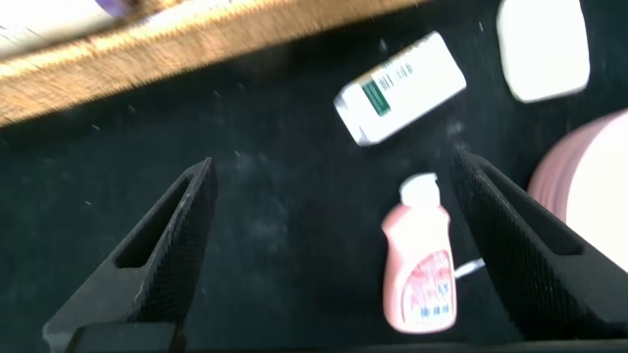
1. Hey, quick one: is the white lid at <419, 191> or the bottle at <419, 280> the smaller object in real life?
white lid
2. Which vertical direction in the frame gets the bottle at <419, 280> over to the white lid at <419, 191>?
up
3. Right or left? Which way must the white lid at <419, 191> be moved for it to appear horizontally centred in the photo?
left
